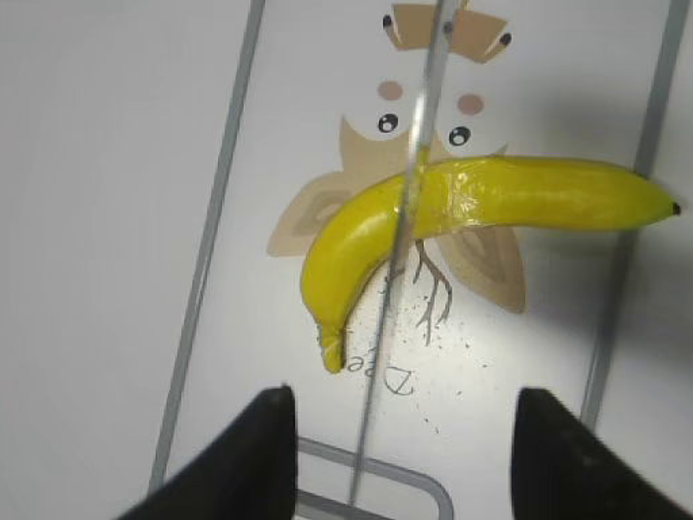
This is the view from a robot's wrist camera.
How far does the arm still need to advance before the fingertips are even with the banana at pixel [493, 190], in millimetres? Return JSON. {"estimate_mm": 198}
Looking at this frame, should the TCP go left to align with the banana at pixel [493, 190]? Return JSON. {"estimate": false}
